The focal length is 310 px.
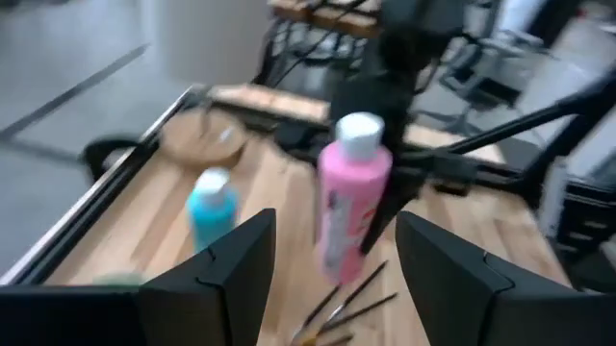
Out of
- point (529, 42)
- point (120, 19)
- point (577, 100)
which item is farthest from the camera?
point (120, 19)

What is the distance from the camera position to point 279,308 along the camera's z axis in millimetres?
388

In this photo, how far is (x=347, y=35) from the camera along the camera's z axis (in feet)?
4.99

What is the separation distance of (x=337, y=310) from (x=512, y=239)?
0.36 m

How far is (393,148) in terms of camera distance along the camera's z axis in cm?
26.1

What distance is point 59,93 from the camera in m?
1.99

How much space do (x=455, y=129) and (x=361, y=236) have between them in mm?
2284

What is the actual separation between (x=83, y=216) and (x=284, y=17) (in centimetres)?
138.1

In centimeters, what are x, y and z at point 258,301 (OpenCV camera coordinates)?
(-1.4, 3.4, 8.4)

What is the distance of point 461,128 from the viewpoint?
227.3cm

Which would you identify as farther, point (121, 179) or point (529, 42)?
point (529, 42)

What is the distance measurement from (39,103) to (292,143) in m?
2.32

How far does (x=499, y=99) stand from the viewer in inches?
76.12

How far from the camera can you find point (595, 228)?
0.66 meters

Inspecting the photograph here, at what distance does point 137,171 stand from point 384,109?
0.43 meters

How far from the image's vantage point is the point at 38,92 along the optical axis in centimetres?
195.3

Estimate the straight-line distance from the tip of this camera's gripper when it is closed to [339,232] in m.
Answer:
0.15

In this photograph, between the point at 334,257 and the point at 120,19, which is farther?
the point at 120,19

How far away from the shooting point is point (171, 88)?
89.36 inches

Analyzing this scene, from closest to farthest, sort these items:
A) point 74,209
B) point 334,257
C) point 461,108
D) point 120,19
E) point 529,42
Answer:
point 334,257 → point 74,209 → point 529,42 → point 461,108 → point 120,19

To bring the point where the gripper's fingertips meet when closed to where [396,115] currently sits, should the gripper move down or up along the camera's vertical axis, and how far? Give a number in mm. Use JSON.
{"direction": "up", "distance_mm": 66}

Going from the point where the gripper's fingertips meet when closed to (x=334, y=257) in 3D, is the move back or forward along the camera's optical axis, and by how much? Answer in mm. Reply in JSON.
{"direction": "forward", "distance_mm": 164}

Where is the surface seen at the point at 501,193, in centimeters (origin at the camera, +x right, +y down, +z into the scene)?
(40.0, 3.8, 64.5)

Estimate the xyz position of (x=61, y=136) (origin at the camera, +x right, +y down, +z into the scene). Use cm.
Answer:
(-138.2, -21.4, 171.2)

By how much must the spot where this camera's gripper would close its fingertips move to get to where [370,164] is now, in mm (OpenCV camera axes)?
(32, -26, 108)

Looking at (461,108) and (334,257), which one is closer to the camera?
(334,257)

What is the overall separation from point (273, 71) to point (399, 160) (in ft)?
7.40
